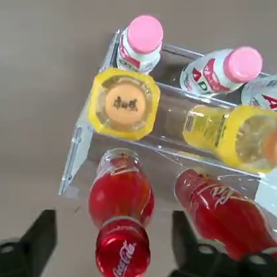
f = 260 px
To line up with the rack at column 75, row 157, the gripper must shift left.
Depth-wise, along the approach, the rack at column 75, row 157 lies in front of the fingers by 5.0 in.
